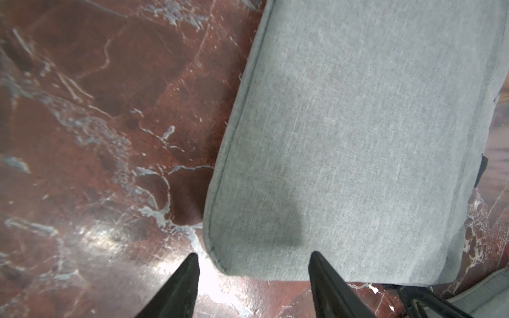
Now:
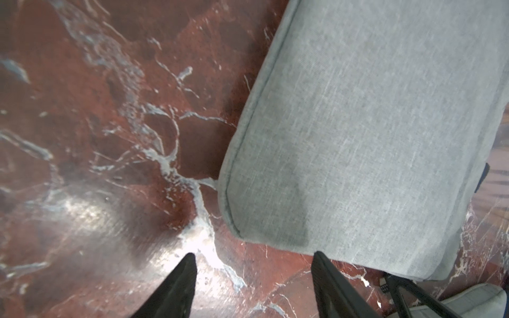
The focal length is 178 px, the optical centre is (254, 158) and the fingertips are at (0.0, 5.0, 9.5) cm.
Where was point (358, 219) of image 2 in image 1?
[347, 240]
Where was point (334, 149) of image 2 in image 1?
[311, 179]
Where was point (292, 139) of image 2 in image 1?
[266, 178]
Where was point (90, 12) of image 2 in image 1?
[76, 100]
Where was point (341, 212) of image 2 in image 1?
[328, 237]
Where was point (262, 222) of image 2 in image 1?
[246, 259]
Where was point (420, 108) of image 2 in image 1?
[398, 122]
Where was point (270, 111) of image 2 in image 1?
[241, 156]
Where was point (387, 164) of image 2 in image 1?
[369, 183]
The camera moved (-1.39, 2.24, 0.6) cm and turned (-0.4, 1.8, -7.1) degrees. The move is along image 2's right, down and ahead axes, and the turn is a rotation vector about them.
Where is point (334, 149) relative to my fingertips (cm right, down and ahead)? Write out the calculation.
Match in image 1: (311, 179)
Lens distortion: small
Corrected for the turn = (311, 179) rotated by (0.4, -1.8, 7.1) degrees = (302, 184)
Shift in y = 184 - 149 = 35 px
Pixels from centre = 184 - 158 = 26 px
Depth = (focal length × move down - pixels from centre × move ahead) / shift = (178 × 2.24 - 26 × 0.6) / 35 = (398.72 - 15.6) / 35 = 383.12 / 35 = 10.9 cm
Right of the camera = (x - centre x) × depth / focal length = (334 - 254) × 10.9 / 178 = 4.9 cm
Down from the camera = (y - centre y) × depth / focal length = (149 - 158) × 10.9 / 178 = -0.6 cm
Offset = (right, down, depth) - fingertips = (4.9, -0.6, 10.9) - (0.0, 5.0, 9.5) = (4.9, -5.6, 1.4) cm
Would the fingertips close on that exact spot? no
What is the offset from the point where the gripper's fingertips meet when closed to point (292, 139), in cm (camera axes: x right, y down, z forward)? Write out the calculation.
Match in image 1: (266, 178)
Lens distortion: small
Corrected for the turn = (266, 178) rotated by (0.4, -1.8, 7.1) degrees = (258, 178)
Shift in y = 178 - 139 = 39 px
Pixels from centre = 178 - 158 = 20 px
Depth = (focal length × move down - pixels from centre × move ahead) / shift = (178 × 2.24 - 20 × 0.6) / 39 = (398.72 - 12) / 39 = 386.72 / 39 = 9.9 cm
Right of the camera = (x - centre x) × depth / focal length = (292 - 254) × 9.9 / 178 = 2.1 cm
Down from the camera = (y - centre y) × depth / focal length = (139 - 158) × 9.9 / 178 = -1.1 cm
Offset = (right, down, depth) - fingertips = (2.1, -1.1, 9.9) - (0.0, 5.0, 9.5) = (2.1, -6.1, 0.4) cm
Would the fingertips close on that exact spot? no
